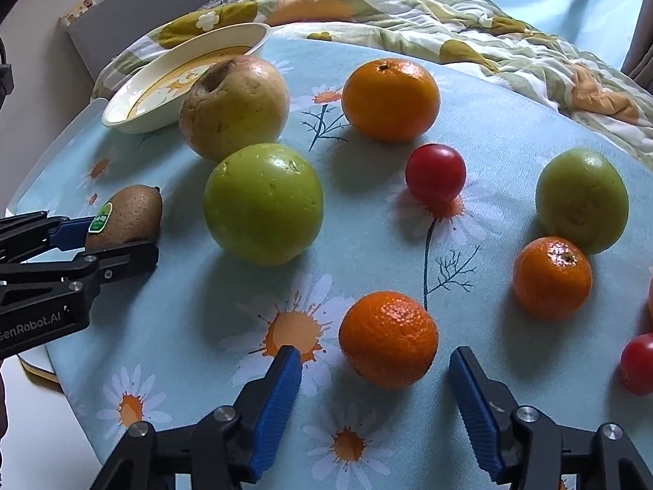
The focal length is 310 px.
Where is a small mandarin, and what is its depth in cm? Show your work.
Position in the image: (388, 338)
Edges: (354, 303), (424, 373)
Span in pixels = √((424 - 354)² + (373 - 303)²) = 99 px
True span ≈ 3.3 cm
Depth = focal length · true span / span in pixels = 310 · 3.3 / 99 = 10.3 cm
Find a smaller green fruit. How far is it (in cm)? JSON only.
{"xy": [581, 199], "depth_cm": 11.2}
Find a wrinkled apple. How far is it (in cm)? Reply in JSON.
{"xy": [234, 106], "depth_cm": 13.0}
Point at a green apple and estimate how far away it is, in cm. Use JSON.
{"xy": [264, 204], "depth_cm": 10.6}
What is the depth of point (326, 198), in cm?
16.0
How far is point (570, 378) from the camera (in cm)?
11.3
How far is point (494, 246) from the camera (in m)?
0.143
